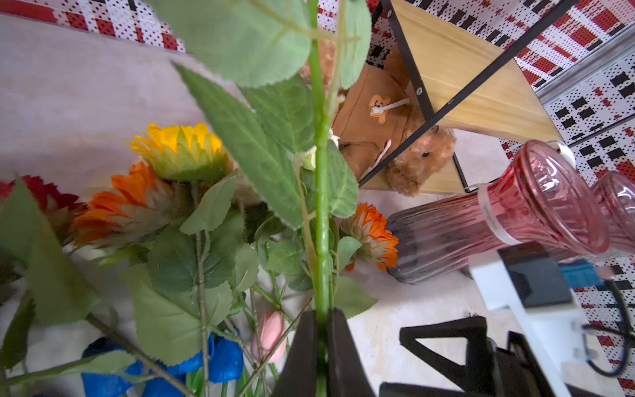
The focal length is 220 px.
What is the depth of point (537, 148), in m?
0.20
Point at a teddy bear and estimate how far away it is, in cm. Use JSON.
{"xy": [378, 117], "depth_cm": 33.1}
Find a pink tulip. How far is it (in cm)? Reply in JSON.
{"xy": [272, 321], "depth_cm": 23.2}
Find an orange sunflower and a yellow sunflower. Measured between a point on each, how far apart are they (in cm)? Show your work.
Orange sunflower: at (129, 211), depth ≈ 17.3 cm
Yellow sunflower: at (186, 154), depth ≈ 19.2 cm
Offset across the image ≈ 5.5 cm
Depth offset = 19.2 - 17.3 = 1.9 cm
Distance = √(offset across the image² + depth offset²) = √(5.5² + 1.9²) = 5.8 cm
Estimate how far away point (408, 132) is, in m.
0.33
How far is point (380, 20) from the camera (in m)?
0.40
